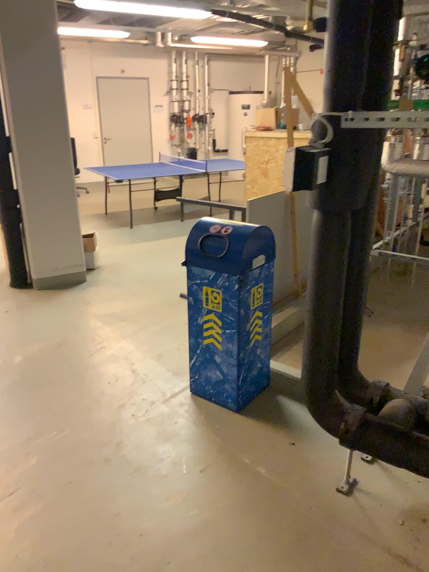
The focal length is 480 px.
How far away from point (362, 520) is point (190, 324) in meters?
1.36

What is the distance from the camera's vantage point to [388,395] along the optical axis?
223 centimetres

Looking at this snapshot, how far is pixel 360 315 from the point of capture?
221cm

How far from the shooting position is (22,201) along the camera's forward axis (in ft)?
14.6

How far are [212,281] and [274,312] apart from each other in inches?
57.3

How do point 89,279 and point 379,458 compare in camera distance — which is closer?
point 379,458

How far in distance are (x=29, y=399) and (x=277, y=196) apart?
7.99 feet

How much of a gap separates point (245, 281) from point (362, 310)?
24.5 inches

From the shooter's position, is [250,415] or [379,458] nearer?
[379,458]

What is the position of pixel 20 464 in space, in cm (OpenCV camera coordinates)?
(-96, 92, 236)

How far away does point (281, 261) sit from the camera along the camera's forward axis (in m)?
4.22

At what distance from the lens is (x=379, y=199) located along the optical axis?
160 inches

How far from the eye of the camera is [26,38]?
13.0 ft

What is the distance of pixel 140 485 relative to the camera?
87.8 inches

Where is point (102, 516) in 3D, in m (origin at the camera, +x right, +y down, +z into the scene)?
(-0.48, 1.02, 2.06)

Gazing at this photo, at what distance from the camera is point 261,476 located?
2279 mm

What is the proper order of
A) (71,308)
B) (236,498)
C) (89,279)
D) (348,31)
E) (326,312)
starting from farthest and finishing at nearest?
(89,279) → (71,308) → (236,498) → (326,312) → (348,31)

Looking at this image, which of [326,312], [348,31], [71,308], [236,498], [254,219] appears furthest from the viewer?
[71,308]

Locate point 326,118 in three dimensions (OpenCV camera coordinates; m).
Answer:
(0.39, -0.56, 1.66)

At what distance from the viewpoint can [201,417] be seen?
272 centimetres

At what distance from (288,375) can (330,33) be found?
2.05 meters

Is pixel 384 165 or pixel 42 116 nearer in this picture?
pixel 384 165

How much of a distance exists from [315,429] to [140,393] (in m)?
1.07
